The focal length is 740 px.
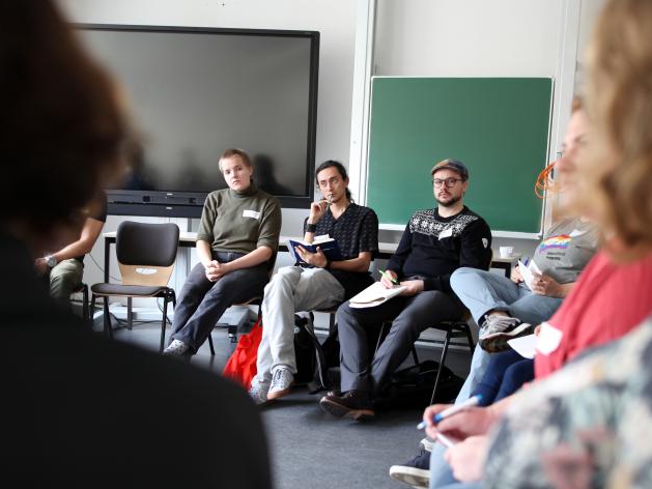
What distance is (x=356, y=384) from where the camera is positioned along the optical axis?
3571 mm

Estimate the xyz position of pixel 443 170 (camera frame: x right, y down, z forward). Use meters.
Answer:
(0.63, -0.40, 4.00)

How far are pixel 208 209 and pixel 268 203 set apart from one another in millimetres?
396

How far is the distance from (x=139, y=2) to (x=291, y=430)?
14.0ft

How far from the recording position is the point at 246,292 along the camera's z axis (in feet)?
14.0

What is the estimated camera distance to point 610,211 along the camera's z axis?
0.65m

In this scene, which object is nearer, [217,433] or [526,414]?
[217,433]

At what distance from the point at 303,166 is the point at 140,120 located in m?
4.85

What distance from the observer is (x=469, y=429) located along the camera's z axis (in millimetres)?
1356

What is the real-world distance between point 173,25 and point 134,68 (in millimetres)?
587

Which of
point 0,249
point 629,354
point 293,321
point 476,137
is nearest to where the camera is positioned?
point 0,249

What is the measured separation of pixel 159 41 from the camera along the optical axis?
5.64m

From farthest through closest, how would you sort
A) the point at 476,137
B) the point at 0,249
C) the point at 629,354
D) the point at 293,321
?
1. the point at 476,137
2. the point at 293,321
3. the point at 629,354
4. the point at 0,249

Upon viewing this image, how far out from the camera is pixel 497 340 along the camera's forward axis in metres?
2.82

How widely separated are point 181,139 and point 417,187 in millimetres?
1816

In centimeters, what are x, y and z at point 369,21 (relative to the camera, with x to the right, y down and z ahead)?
(31, -161, 542)

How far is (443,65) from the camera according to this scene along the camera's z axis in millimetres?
5389

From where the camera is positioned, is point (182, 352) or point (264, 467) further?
point (182, 352)

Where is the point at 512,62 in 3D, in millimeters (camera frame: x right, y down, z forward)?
(1307, -1269, 5237)

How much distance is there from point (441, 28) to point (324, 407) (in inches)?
124

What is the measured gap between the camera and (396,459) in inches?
116

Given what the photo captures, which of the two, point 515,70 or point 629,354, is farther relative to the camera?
point 515,70

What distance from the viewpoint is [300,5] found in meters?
5.74
